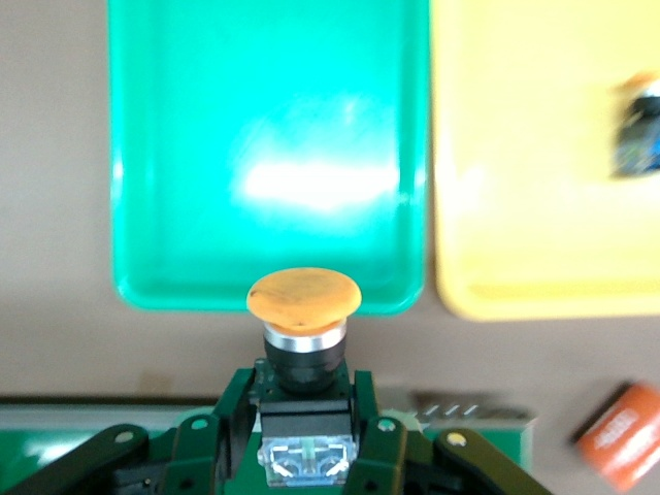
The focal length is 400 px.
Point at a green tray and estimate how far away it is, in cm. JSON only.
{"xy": [267, 155], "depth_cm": 33.7}
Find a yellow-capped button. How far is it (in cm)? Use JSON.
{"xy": [304, 293], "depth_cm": 13.8}
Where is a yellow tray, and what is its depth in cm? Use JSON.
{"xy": [536, 205], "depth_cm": 33.7}
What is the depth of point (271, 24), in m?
0.328
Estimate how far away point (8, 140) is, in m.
0.340
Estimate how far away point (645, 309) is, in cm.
32.0
